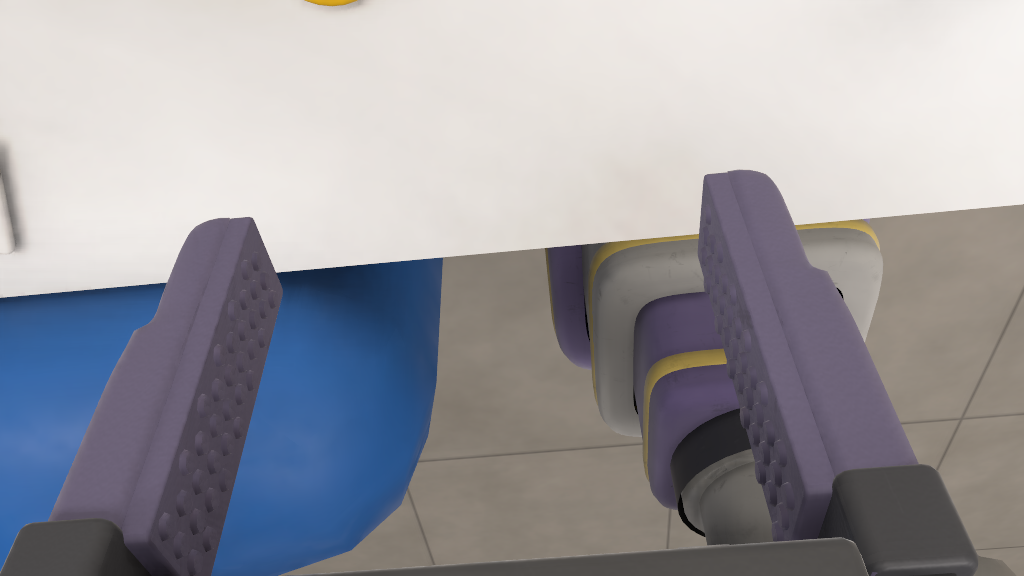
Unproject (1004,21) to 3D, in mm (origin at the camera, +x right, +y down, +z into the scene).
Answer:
(145, -78, 238)

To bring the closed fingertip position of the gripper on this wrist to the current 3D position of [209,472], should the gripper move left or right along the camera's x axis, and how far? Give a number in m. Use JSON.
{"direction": "left", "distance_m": 0.034}

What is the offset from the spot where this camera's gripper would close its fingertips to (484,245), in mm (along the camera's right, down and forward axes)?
(-5, -7, 164)

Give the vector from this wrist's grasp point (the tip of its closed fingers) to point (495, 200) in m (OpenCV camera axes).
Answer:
(-0.001, -0.022, 0.150)

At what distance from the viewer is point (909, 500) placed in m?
0.079

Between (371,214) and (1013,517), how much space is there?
2.225m

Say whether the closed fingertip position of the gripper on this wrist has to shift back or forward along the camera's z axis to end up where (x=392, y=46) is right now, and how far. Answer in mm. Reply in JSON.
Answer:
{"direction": "forward", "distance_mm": 109}

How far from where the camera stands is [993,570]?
0.399m

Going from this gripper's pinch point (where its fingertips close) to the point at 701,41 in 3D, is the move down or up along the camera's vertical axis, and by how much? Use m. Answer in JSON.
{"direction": "up", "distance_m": 0.064}

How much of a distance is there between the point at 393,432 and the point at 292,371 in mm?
52

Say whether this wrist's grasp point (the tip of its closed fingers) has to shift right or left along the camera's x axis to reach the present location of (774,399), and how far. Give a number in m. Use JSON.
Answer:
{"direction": "right", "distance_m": 0.035}

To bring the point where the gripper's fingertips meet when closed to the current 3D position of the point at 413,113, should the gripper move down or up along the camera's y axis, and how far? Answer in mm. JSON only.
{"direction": "up", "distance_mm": 46}

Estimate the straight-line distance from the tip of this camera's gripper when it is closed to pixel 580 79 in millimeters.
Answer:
133

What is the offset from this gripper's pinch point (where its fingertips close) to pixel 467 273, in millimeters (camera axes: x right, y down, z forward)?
(-71, -16, 1245)

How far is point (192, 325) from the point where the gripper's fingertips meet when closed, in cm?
4.5

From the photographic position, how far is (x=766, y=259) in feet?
0.350

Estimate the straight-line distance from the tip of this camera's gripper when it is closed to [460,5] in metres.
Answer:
0.124

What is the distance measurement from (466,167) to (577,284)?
418 mm

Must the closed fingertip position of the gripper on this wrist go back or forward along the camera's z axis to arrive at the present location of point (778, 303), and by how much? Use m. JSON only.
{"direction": "back", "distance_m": 0.029}

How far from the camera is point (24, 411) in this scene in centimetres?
29.1
